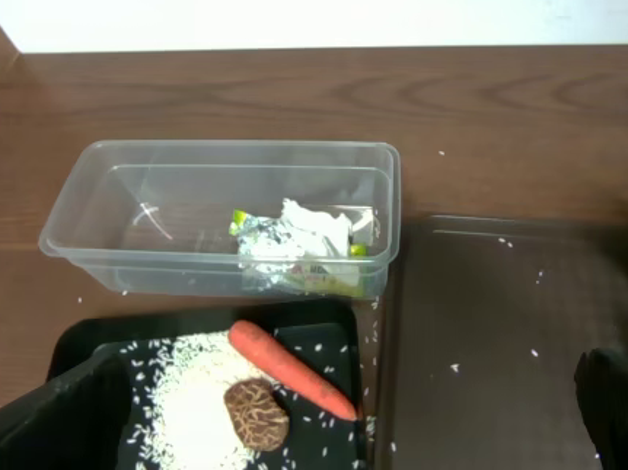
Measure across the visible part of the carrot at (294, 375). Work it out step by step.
Physical span ~ 13.2 cm
Opposite edges: (232, 326), (349, 419)
Apparent span = sqrt((349 - 232)**2 + (419 - 326)**2) = 149 px
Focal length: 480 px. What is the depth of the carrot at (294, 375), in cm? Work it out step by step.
Depth = focal length * physical span / apparent span = 480 * 13.2 / 149 = 42.5 cm
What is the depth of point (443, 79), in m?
0.649
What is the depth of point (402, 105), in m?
0.626
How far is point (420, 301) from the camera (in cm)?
46.5
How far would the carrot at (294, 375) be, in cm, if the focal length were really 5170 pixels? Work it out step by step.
Depth = focal length * physical span / apparent span = 5170 * 13.2 / 149 = 458.0 cm
